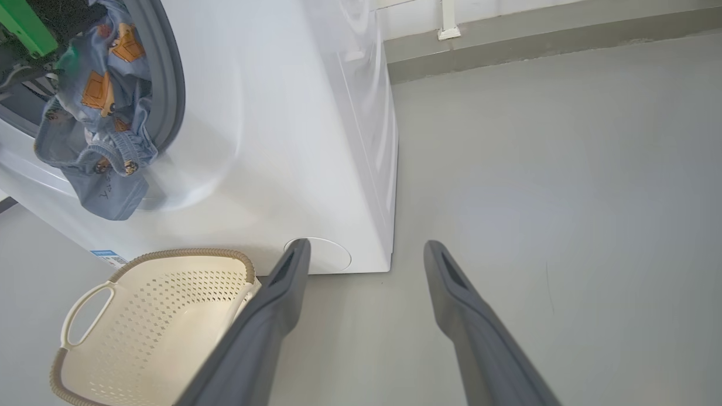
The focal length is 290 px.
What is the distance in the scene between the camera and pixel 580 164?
54.3 cm

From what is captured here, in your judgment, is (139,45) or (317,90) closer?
(317,90)

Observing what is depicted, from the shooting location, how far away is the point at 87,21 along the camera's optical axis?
0.289 meters

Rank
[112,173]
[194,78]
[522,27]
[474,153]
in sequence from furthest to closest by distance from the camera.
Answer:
[522,27]
[474,153]
[112,173]
[194,78]

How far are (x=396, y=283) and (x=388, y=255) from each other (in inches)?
2.29

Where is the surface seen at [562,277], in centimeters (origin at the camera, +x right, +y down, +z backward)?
(29.6, 11.0, -41.7)

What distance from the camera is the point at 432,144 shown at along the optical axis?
0.696 meters

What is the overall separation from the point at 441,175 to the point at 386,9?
65.3cm

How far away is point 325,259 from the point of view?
1.515 feet

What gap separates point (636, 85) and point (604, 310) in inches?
23.84

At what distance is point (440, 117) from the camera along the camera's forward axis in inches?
29.94

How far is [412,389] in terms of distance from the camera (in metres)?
0.372

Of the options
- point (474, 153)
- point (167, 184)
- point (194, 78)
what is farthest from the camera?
point (474, 153)

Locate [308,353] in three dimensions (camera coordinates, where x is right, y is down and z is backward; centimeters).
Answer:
(-8.0, 23.1, -43.8)

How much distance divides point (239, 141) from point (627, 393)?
20.30 inches

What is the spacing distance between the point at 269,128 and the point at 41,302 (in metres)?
0.885

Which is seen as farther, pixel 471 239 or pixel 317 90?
pixel 471 239

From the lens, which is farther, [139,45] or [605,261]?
[605,261]

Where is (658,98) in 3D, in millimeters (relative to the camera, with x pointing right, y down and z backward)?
(666, -234, -607)

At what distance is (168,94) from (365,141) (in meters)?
0.219

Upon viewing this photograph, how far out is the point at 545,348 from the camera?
36.3cm

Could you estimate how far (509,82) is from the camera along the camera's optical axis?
787 millimetres

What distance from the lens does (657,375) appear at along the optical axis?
311mm
